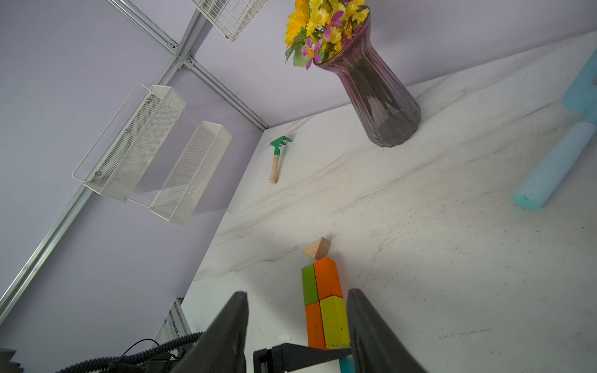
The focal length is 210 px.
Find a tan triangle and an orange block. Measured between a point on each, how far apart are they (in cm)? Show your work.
Tan triangle: pixel (317, 249), depth: about 39.4 cm
Orange block: pixel (326, 277), depth: about 35.4 cm
Offset across the image: about 3.5 cm
Depth offset = 39.4 - 35.4 = 4.0 cm
Straight-line distance = sqrt(offset across the image^2 + depth offset^2) = sqrt(3.5^2 + 4.0^2) = 5.3 cm
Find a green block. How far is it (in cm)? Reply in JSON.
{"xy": [309, 284], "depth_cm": 37.1}
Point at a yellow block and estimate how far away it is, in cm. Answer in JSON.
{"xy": [334, 319], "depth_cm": 31.4}
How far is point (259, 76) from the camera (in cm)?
69.1
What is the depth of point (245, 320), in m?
0.093
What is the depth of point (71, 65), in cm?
57.9
